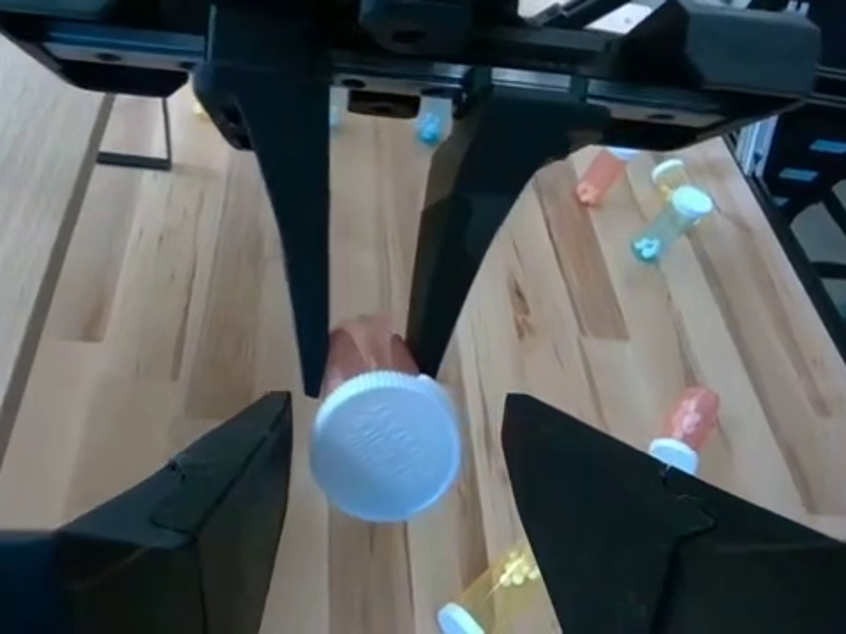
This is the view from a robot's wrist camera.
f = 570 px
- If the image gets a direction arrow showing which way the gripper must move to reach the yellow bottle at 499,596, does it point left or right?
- Right
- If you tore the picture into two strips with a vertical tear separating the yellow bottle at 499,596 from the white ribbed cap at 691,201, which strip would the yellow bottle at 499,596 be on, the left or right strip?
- Left
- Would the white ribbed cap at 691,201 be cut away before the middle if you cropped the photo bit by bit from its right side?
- Yes
